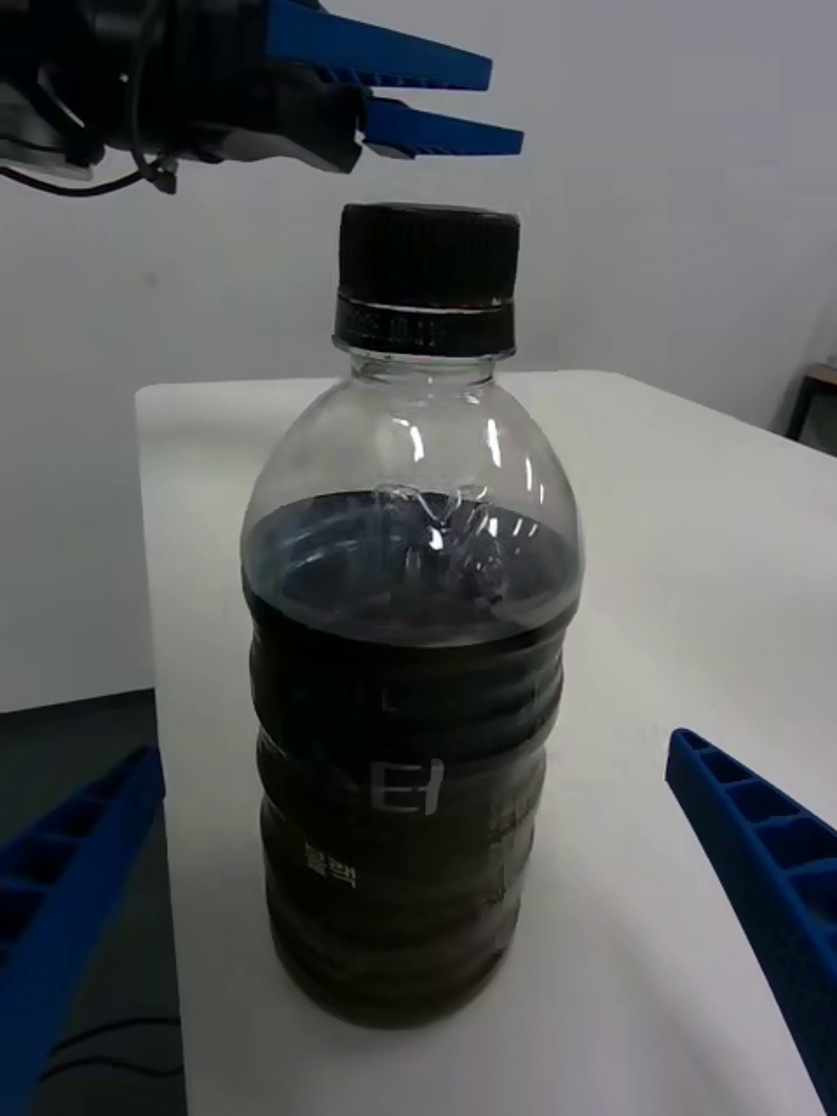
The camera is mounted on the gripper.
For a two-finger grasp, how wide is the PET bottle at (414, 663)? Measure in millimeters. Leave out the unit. 61
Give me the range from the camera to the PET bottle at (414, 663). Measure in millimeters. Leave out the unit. 114
